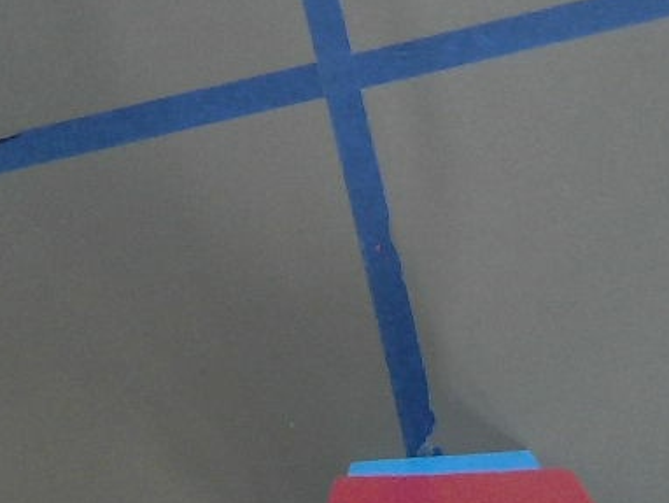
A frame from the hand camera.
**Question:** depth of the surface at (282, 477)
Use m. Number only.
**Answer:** 0.228

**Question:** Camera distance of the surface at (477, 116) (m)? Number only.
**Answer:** 0.219

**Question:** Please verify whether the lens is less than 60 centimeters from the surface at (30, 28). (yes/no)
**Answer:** Yes

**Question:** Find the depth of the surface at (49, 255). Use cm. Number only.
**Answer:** 23.1

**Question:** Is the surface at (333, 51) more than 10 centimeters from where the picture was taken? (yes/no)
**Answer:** Yes

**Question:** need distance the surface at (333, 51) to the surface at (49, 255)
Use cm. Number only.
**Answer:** 9.6

